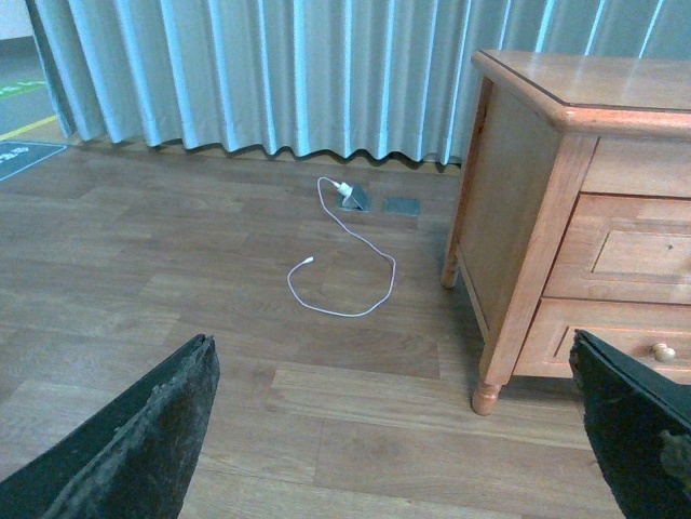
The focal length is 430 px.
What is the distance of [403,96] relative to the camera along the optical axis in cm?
161.4

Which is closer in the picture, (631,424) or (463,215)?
(631,424)

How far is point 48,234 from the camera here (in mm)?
1221

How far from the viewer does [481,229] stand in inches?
30.17

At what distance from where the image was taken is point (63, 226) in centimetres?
126.0

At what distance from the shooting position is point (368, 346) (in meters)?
0.876

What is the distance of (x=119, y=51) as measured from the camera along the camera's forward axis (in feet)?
5.143

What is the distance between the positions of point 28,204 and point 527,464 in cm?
157.2

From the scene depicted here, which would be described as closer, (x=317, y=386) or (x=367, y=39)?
(x=317, y=386)

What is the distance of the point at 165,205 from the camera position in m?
1.389

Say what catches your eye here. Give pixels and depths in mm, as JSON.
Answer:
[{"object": "drawer", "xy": [638, 250], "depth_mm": 513}]

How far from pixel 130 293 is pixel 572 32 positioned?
1604 mm

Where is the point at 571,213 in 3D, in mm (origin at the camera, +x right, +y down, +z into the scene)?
(260, -60, 492)

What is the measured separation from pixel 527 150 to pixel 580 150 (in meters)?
0.093

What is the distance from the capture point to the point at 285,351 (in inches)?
33.76

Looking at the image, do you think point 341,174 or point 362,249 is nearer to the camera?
point 362,249

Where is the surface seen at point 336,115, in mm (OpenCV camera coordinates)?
(-34, -580, 1662)

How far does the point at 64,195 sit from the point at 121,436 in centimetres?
167.1
